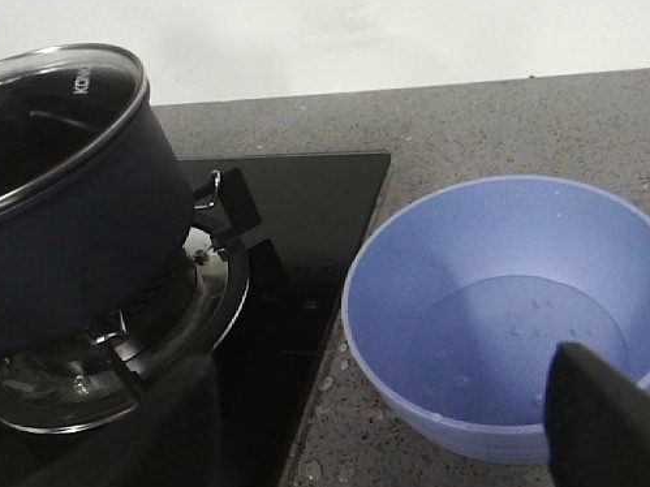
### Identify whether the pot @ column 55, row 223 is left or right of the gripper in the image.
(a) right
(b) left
b

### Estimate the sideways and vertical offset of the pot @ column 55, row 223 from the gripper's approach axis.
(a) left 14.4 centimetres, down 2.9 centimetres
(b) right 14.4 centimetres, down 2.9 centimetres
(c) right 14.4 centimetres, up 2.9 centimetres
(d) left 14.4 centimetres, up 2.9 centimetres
a

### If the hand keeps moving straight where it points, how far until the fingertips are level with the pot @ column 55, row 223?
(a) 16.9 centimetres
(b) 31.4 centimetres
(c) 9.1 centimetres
a

